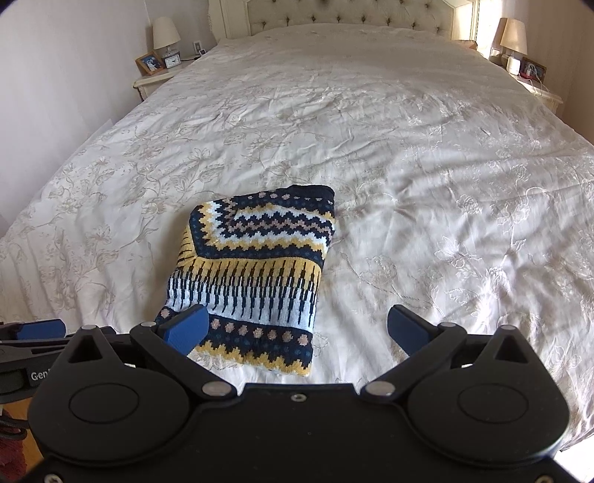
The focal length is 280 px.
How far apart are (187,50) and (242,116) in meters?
1.575

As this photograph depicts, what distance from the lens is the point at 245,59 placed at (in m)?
1.105

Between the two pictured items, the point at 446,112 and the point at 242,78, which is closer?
the point at 446,112

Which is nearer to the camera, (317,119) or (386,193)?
(386,193)

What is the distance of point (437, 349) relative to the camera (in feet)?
0.233

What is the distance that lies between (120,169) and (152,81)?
54.47 inches

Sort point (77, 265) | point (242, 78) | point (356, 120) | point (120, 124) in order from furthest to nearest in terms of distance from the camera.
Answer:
1. point (242, 78)
2. point (120, 124)
3. point (356, 120)
4. point (77, 265)

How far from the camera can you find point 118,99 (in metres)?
1.362

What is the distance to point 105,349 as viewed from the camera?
6.3 centimetres

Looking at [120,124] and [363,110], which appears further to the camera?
[120,124]

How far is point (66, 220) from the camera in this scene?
1.529ft

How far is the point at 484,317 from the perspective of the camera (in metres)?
0.296

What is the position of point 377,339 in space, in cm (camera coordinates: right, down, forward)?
(9.0, 11.4, 30.1)

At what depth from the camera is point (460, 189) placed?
1.437 feet

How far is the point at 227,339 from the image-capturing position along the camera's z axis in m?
0.288

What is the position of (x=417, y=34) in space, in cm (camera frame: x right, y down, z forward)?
(64.7, -115.6, 110.4)

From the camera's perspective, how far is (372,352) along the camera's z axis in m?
0.294

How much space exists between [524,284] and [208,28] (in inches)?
86.24

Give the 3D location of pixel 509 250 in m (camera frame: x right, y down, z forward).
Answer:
(0.334, 0.013, 0.349)

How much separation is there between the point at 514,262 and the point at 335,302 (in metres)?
0.296

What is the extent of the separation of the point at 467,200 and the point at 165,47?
2.110 meters

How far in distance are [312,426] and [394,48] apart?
1.447 metres

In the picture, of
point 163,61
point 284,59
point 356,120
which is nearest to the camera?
point 356,120
